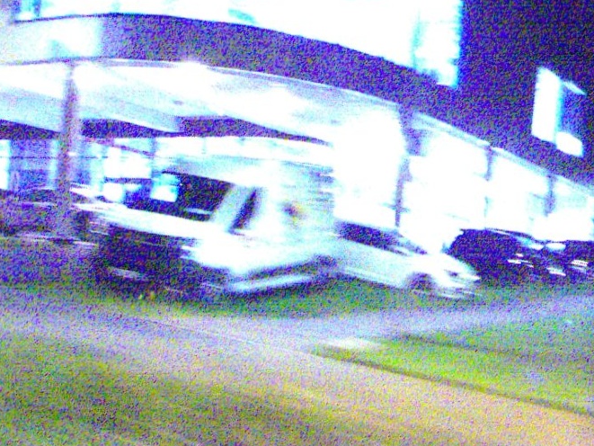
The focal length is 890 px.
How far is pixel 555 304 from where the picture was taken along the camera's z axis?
20.6 metres

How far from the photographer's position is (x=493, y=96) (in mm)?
29542

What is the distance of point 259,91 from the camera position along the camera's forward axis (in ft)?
94.2

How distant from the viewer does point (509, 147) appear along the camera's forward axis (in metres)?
30.8

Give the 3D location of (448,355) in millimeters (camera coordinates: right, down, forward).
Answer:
(1890, 1601, 11025)

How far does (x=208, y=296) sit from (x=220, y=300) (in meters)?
0.32

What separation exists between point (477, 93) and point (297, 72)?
25.0 feet

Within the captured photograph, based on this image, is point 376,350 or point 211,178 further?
point 211,178

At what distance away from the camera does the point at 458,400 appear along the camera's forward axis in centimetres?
836

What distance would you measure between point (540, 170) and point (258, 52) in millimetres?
14938

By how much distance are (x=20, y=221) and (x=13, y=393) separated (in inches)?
888

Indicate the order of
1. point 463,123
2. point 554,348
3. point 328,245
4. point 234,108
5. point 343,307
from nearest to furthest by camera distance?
point 554,348
point 343,307
point 328,245
point 463,123
point 234,108

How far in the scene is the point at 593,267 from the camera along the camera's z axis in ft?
98.9

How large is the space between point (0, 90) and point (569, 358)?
2776cm

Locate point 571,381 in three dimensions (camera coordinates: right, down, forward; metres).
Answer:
(3.05, 1.71, 9.52)

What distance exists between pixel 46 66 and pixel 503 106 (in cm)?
1398

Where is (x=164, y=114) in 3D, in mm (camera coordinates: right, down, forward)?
(-4645, -3789, 35318)

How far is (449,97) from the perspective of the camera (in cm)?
2709

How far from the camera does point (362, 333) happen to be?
13.1m

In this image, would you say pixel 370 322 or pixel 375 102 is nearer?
pixel 370 322

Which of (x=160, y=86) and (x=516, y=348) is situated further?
(x=160, y=86)

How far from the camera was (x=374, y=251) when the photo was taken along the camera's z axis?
20.4 m

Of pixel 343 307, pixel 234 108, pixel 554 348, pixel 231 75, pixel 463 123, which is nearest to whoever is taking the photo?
pixel 554 348
